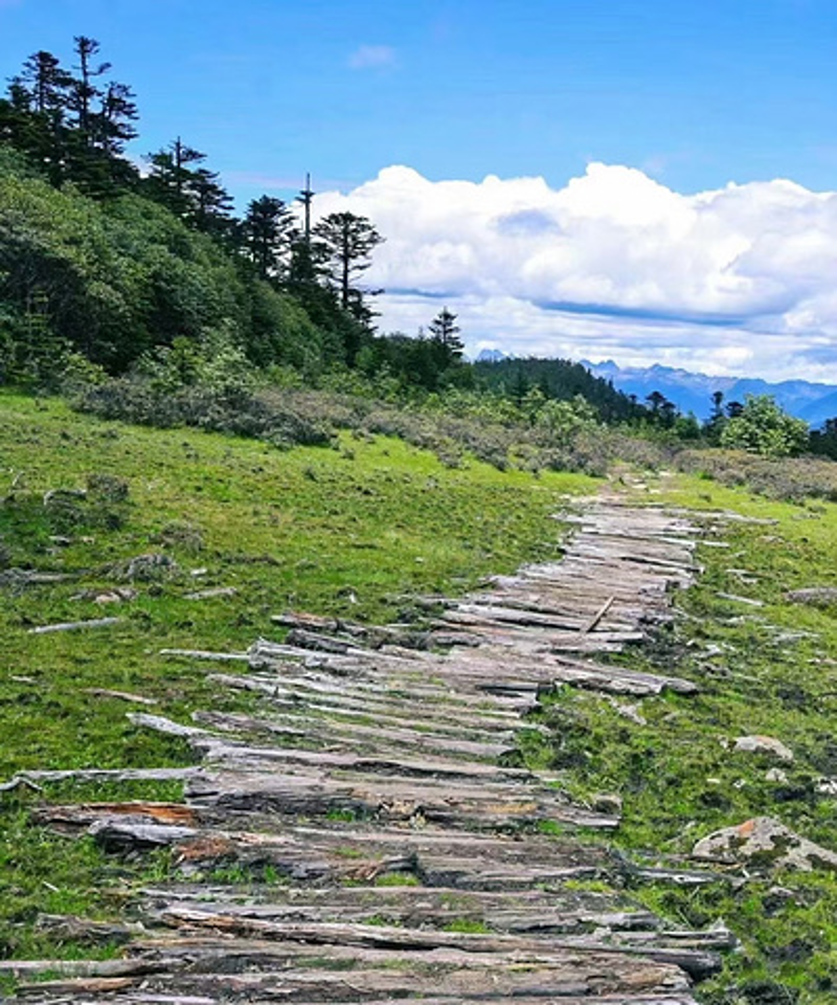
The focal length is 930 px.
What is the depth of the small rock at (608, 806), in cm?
1063.3
